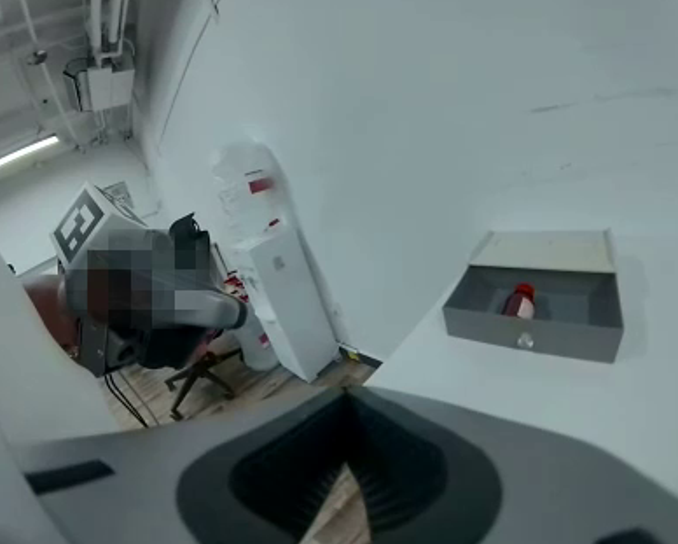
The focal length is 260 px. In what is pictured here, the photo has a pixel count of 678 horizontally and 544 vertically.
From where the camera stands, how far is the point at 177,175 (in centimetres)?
227.5

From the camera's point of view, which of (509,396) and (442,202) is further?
(442,202)

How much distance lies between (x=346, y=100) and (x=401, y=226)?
0.431 meters

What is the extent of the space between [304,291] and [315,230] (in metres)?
0.311

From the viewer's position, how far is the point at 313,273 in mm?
1286

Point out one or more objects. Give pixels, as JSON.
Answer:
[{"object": "water dispenser", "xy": [276, 284]}]

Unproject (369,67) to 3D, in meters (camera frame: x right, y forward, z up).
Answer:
(0.083, 0.616, 0.570)

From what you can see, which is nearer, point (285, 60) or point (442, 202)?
point (442, 202)

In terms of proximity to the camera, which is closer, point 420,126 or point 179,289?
point 179,289

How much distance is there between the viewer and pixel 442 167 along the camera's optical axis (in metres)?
0.630

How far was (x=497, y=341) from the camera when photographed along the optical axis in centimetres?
30.9

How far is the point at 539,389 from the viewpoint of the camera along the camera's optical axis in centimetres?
23.5

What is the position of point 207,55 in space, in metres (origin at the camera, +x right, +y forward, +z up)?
(-0.729, 1.094, 1.167)

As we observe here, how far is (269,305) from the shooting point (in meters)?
1.163

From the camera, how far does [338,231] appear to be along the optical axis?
1028 mm

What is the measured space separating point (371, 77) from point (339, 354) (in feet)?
4.258

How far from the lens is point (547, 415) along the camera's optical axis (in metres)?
0.205

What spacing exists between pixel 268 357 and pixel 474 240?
1.279 m
